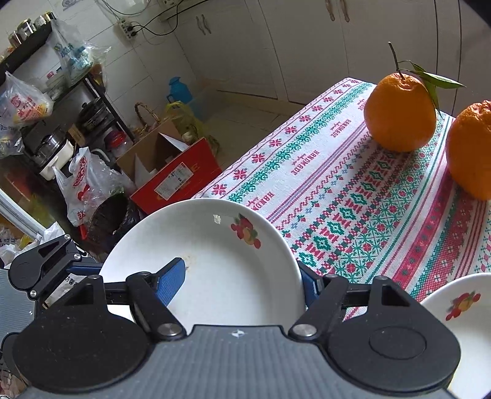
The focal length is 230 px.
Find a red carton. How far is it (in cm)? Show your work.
Pixel: (171, 175)
Endpoints: (136, 190), (204, 138)
Apparent span = sqrt((204 - 136)^2 + (190 - 138)^2) = 86 px
Physical span ≈ 26.9 cm
Distance from the camera = focal length * physical span / apparent span = 230 * 26.9 / 86 = 71.9 cm
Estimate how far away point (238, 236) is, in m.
0.160
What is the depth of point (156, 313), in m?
0.064
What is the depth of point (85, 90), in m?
1.093
